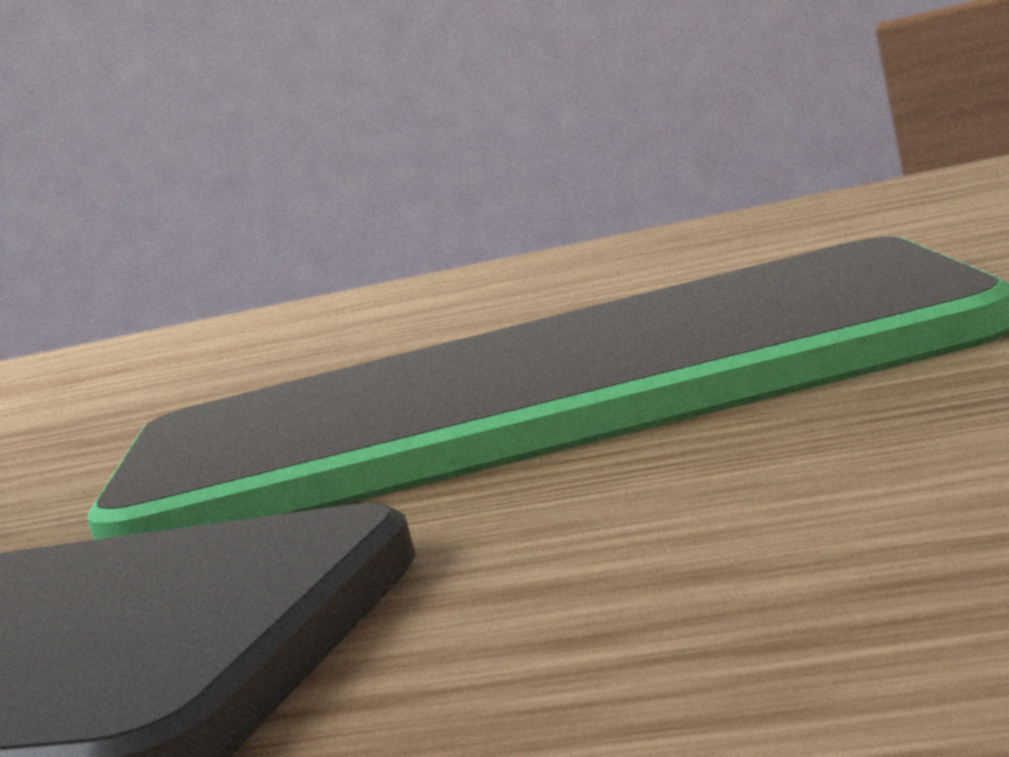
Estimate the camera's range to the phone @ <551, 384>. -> 0.28 meters
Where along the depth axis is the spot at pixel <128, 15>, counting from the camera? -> 3.64 meters
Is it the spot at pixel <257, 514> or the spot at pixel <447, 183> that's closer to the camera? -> the spot at pixel <257, 514>
